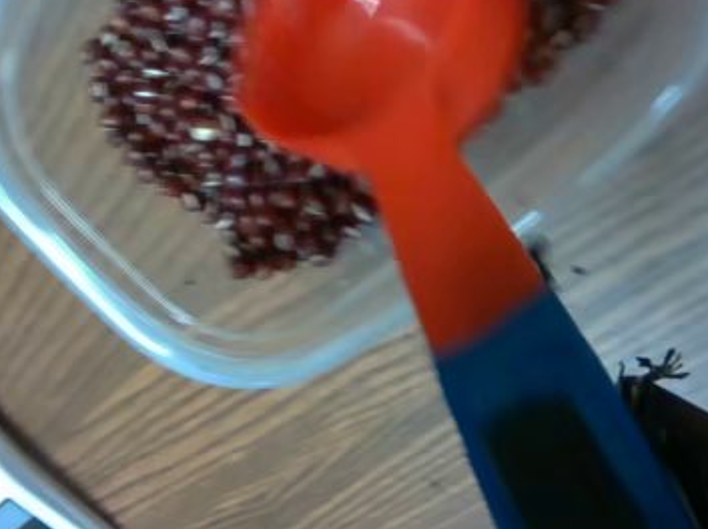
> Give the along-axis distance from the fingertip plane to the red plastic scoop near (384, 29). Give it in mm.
66mm.
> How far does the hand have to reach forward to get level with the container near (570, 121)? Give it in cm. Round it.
4cm.
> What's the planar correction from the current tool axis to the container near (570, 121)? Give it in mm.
51mm right; 30mm up.
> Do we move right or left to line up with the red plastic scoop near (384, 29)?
Right.
